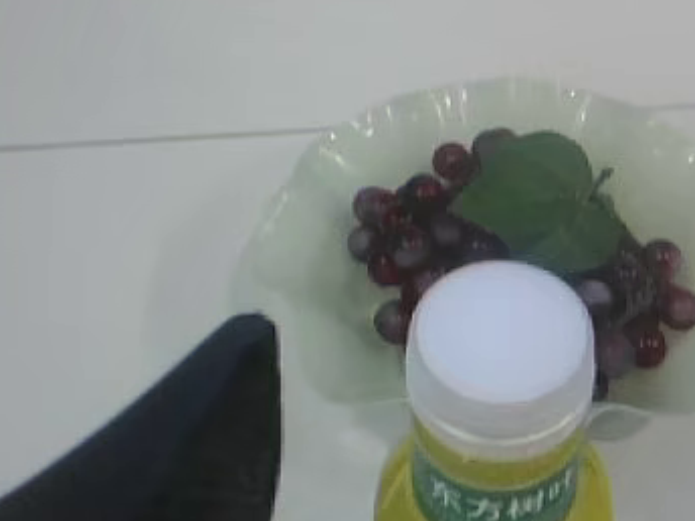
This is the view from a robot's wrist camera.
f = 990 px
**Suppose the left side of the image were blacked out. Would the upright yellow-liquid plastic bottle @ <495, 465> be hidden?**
No

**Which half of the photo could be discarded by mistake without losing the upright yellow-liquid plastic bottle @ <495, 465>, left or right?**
Left

